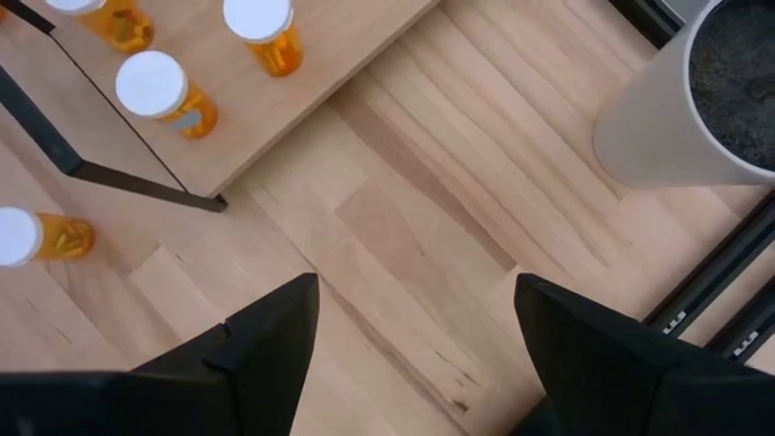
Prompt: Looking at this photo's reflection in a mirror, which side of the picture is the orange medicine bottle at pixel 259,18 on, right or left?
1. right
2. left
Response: 1.

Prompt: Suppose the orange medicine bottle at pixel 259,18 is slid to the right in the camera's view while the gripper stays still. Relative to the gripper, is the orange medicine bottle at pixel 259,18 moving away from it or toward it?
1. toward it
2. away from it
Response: 1.

